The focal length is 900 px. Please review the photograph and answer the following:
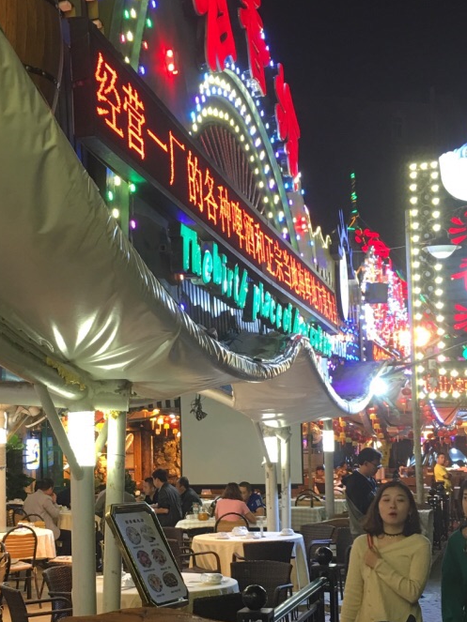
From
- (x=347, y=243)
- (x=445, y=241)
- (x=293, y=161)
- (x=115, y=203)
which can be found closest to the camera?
(x=115, y=203)

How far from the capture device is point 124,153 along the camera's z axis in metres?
7.66

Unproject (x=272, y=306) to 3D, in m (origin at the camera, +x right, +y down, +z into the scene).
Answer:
(0.60, -0.06, 14.26)

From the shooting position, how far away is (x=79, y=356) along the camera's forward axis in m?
6.32

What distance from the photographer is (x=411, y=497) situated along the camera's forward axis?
559 centimetres

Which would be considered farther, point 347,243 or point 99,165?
point 347,243

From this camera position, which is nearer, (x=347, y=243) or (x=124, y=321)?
(x=124, y=321)

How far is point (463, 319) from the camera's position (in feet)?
109

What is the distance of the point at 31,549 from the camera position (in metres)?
12.2

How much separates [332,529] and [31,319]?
9641 mm

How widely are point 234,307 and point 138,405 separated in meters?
5.33

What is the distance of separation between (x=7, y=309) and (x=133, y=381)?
216 centimetres

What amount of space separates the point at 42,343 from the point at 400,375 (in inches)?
921

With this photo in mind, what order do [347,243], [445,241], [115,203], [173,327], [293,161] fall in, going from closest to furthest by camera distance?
[173,327] < [115,203] < [293,161] < [347,243] < [445,241]

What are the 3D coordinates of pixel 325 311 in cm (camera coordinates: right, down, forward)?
(169, 2, 1690)

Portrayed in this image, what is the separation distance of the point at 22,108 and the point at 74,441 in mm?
3964

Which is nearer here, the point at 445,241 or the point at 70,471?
the point at 70,471

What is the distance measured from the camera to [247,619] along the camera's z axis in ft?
16.7

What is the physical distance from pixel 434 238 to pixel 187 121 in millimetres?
21122

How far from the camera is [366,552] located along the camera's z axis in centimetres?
557

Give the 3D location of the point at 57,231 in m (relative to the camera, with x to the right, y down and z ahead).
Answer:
(-0.81, -0.37, 4.15)

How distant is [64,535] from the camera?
15.1 meters

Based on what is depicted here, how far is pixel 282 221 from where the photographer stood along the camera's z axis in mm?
16678
